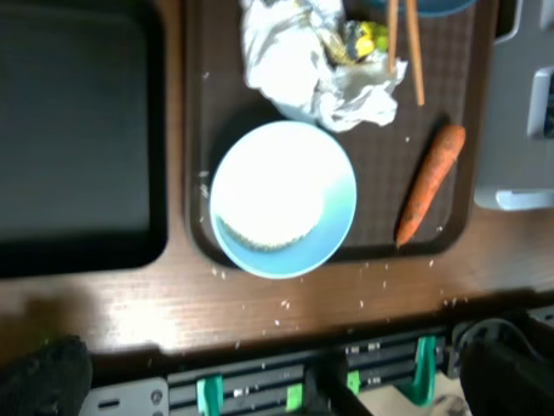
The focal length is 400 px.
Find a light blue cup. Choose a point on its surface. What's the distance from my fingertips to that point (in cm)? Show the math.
Where the fingertips would meet: at (270, 358), depth ≈ 9.5 cm
Light blue cup: at (291, 261), depth ≈ 33.1 cm
Forward = object depth − fingertip depth = 33.1 − 9.5 = 23.6 cm
Right of the fingertips ≈ 1.5 cm
Down from the fingertips ≈ 0.2 cm
Distance = √(forward² + right² + down²) = √(23.6² + 1.5² + 0.2²) = 23.6 cm
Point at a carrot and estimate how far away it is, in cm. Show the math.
Location: (450, 137)
Edges: (397, 245), (456, 126)
Apparent span = √((456 − 397)² + (245 − 126)²) = 133 px
Real span ≈ 12.7 cm
Depth = focal length × real span ÷ apparent span = 400 × 12.7 ÷ 133 = 38.2 cm
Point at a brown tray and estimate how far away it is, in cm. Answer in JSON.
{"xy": [227, 108], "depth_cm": 31.5}
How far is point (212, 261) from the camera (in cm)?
33.0
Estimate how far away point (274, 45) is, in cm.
29.6
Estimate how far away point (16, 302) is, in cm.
28.7
